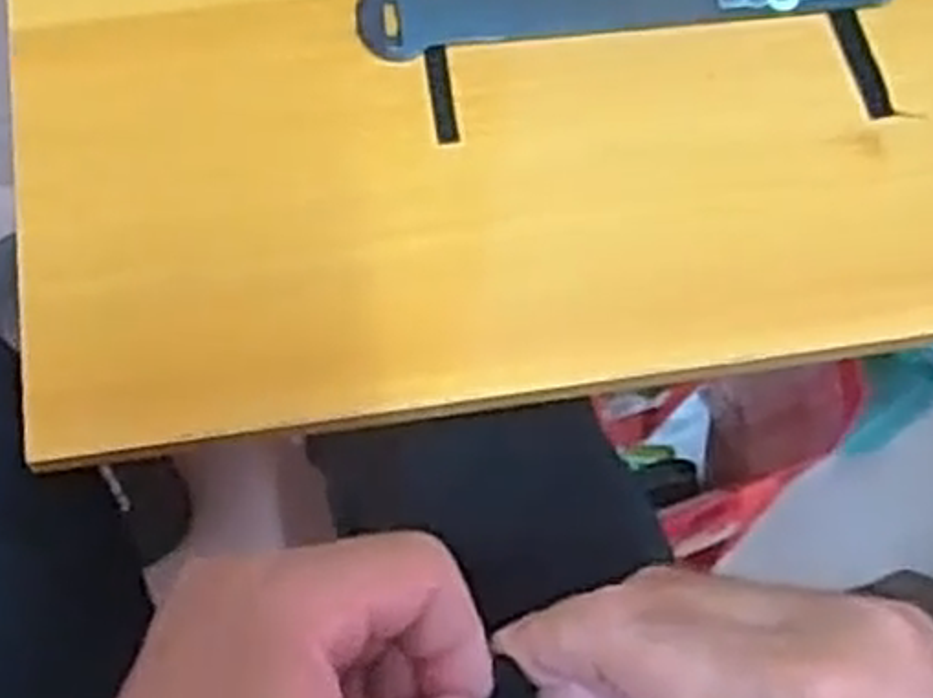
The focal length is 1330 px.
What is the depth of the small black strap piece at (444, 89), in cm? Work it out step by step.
Edges: (434, 47), (449, 145)
True span ≈ 3.7 cm
Span in the image = √((449 − 434)² + (145 − 47)²) = 99 px
Distance from the camera = focal length × true span / span in the image = 1330 × 3.7 / 99 = 49.7 cm
